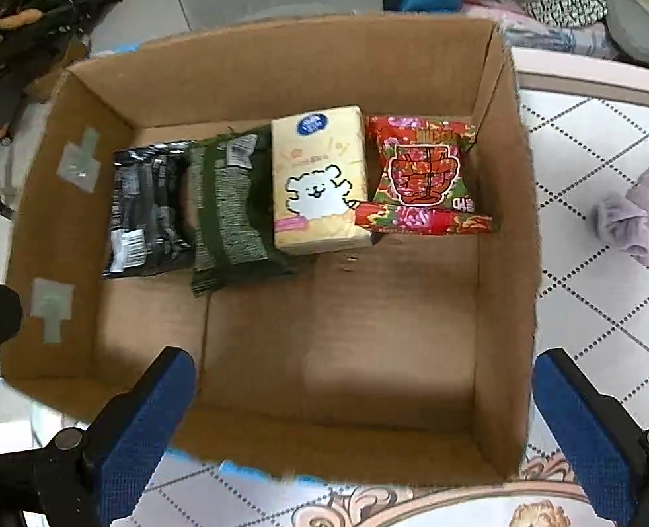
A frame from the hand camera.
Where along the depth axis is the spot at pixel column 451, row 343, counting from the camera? 26 centimetres
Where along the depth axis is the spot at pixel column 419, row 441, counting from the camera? 23 centimetres
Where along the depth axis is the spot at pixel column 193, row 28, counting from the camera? 68 centimetres
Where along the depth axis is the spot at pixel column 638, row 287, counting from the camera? 25 centimetres
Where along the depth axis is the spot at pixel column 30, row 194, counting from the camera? 24 centimetres
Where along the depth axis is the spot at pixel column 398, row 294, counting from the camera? 27 centimetres
